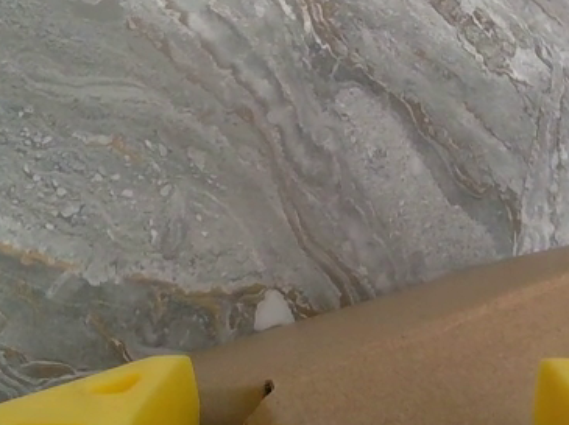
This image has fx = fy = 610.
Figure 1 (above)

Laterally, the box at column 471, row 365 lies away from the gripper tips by 20 millimeters to the right.
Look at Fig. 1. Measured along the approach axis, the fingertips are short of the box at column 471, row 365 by 18 millimeters.
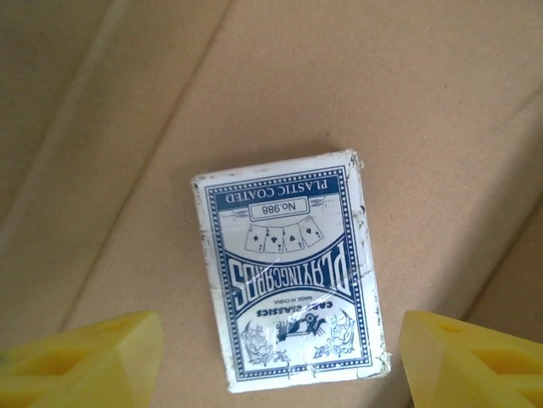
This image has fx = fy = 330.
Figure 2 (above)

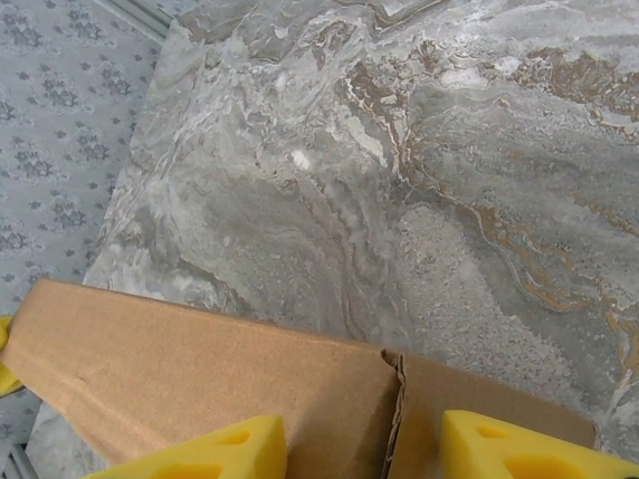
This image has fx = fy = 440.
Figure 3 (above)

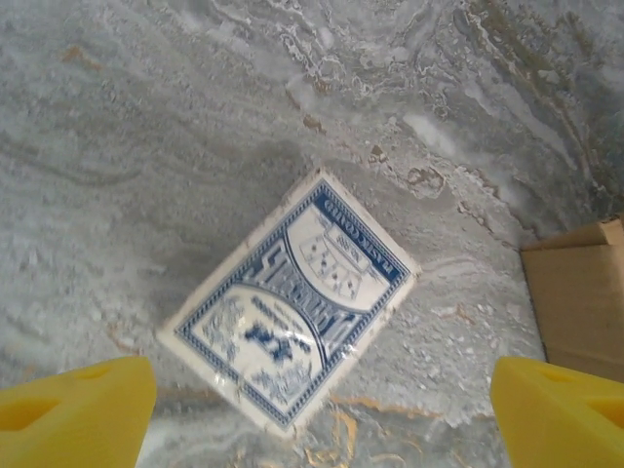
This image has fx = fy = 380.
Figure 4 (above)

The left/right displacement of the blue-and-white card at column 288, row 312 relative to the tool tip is 13 millimeters to the left.
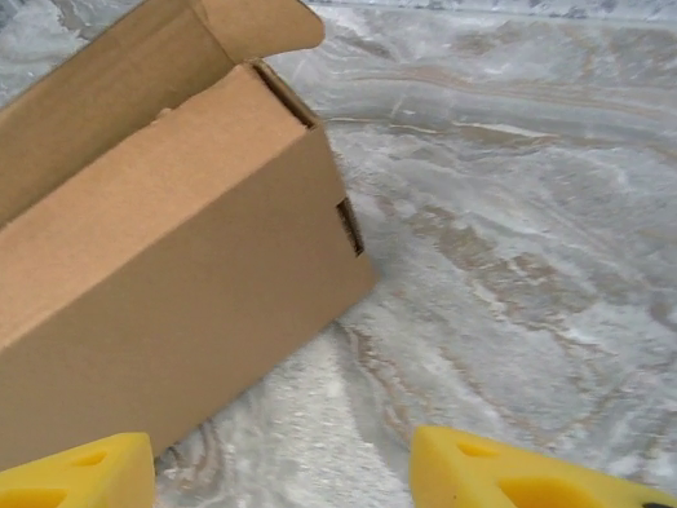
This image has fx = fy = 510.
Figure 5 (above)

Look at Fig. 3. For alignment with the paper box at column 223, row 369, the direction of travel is left.
